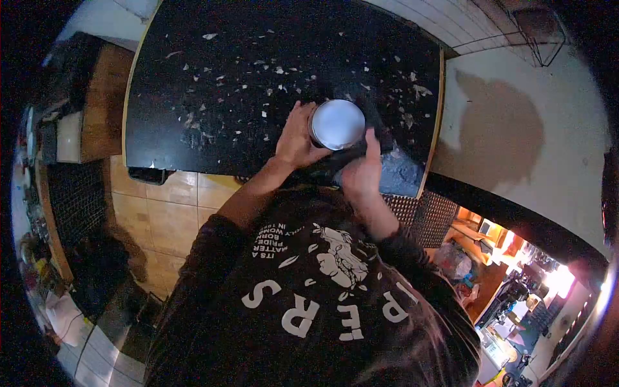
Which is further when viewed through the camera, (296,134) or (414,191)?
(414,191)

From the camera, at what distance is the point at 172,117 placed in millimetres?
364

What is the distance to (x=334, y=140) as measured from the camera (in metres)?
0.316

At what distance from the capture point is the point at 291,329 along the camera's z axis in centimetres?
14.2

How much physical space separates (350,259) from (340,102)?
243mm

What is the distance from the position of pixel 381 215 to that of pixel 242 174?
330 millimetres

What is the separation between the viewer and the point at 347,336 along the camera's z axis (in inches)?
5.74

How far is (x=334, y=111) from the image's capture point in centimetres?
30.3

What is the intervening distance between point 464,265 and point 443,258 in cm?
29.0

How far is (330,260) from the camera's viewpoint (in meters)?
0.236

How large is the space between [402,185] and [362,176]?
0.988 feet

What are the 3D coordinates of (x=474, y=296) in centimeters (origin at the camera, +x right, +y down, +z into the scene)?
(186.6, 114.9, 153.1)

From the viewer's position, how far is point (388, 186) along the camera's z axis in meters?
0.536

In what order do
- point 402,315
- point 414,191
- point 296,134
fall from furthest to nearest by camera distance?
point 414,191
point 296,134
point 402,315

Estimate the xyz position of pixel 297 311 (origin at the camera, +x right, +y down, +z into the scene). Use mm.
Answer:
(-16, 102, 158)

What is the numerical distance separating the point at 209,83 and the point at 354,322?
1.699ft

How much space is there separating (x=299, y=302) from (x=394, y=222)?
8.94 inches

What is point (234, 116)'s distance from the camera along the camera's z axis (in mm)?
398

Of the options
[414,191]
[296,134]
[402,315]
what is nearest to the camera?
[402,315]

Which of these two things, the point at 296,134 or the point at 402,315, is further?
the point at 296,134

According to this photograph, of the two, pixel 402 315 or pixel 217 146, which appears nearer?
pixel 402 315

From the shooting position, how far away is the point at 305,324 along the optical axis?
0.487 ft

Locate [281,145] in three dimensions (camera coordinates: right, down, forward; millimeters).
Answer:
(-72, -114, 414)
